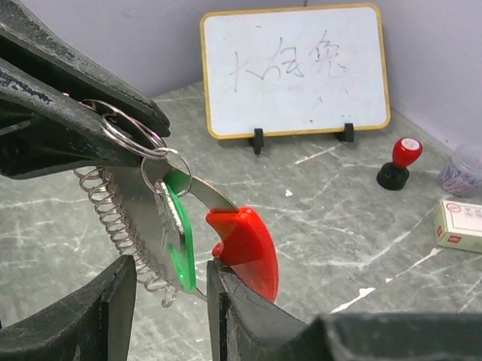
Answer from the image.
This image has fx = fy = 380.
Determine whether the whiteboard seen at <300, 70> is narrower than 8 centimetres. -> Nope.
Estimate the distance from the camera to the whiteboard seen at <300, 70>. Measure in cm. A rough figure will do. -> It's roughly 62 centimetres from the lens.
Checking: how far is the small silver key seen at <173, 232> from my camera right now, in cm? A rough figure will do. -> Somewhere near 14 centimetres.
